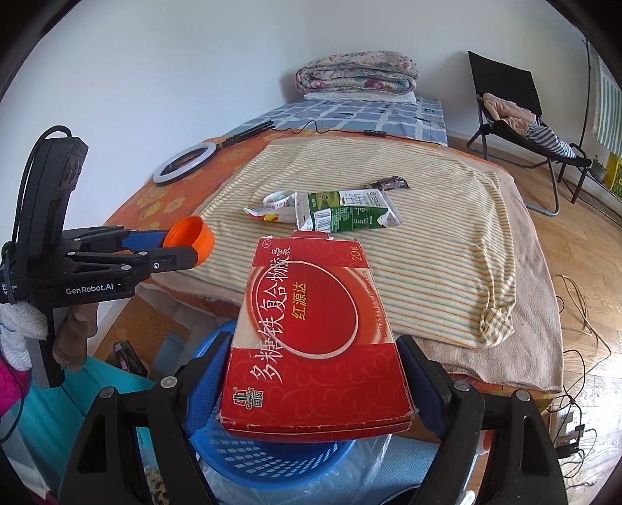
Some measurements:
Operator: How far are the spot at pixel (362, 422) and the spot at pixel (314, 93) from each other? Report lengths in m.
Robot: Approx. 1.599m
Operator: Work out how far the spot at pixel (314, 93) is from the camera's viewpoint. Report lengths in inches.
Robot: Approx. 46.7in
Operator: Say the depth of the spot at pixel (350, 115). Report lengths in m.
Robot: Approx. 0.880m
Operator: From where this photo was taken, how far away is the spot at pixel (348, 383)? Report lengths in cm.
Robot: Approx. 8.7cm
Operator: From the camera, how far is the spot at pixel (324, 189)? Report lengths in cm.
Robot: Approx. 41.5cm
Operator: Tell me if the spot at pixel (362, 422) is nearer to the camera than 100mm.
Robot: Yep
